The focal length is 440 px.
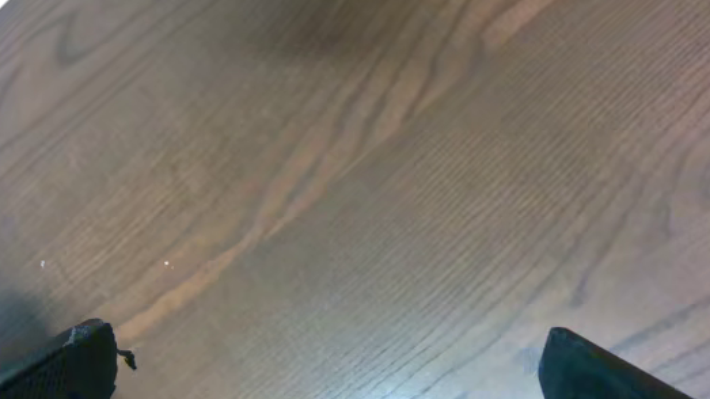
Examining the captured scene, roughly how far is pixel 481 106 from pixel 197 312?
10.97 inches

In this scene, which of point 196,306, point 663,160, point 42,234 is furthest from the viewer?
point 42,234

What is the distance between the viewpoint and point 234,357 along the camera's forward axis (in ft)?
1.15

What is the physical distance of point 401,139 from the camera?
34.4 centimetres

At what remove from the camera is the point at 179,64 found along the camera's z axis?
37.5cm

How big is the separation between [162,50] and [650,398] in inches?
16.16

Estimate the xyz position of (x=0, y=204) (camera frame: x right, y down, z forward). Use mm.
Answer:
(-335, 5, 390)

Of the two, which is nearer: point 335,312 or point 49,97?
point 335,312

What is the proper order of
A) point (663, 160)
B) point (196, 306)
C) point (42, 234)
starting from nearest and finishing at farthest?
point (663, 160), point (196, 306), point (42, 234)

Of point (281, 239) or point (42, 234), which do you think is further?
point (42, 234)

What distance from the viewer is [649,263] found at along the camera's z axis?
31.4 cm

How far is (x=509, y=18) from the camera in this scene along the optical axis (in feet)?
1.11

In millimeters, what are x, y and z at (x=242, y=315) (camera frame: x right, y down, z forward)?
(-92, 94, 351)

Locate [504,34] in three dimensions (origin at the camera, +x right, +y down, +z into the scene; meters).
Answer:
(0.112, -0.124, 0.339)

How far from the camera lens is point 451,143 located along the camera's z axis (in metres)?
0.34

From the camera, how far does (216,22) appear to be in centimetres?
37.3

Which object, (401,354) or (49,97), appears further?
(49,97)

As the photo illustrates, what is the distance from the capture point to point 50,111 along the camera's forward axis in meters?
0.39

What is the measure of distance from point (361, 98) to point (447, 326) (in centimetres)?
18.5

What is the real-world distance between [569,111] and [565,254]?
0.10 meters

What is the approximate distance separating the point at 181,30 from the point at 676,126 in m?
0.39

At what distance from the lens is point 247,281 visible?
35.2 centimetres

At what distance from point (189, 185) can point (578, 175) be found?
11.91 inches
